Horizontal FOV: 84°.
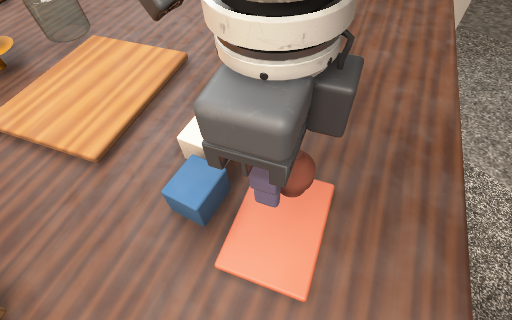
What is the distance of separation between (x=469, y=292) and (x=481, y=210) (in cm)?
112.7

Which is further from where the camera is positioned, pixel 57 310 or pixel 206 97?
pixel 57 310

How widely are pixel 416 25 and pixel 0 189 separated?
74.9 centimetres

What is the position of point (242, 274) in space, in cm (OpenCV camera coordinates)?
(-1.4, 11.6, 28.7)

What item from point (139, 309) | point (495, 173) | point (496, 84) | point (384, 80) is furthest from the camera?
point (496, 84)

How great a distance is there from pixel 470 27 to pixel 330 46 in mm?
2474

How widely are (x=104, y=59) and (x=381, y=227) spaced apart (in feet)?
1.741

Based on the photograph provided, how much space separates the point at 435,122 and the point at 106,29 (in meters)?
0.657

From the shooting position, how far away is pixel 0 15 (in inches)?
26.58

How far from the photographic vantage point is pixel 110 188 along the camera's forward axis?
0.366 m

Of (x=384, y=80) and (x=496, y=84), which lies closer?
(x=384, y=80)

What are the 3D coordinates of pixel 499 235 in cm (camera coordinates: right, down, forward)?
(93.4, 29.0, 108.4)

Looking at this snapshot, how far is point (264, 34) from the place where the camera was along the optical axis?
0.354ft

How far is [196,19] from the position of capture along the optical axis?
2.029 ft

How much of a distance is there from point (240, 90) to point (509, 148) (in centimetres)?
169.1

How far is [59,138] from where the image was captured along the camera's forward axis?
40.3 centimetres

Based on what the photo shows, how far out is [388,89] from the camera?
45.4 cm

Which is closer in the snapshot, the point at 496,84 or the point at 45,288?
the point at 45,288

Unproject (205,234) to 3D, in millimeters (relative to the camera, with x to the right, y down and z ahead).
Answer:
(-58, 85, 322)

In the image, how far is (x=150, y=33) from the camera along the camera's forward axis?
1.944 feet

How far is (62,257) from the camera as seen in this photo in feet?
1.031

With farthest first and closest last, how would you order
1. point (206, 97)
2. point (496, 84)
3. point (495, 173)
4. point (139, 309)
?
point (496, 84) → point (495, 173) → point (139, 309) → point (206, 97)

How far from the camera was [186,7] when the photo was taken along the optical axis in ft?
2.146
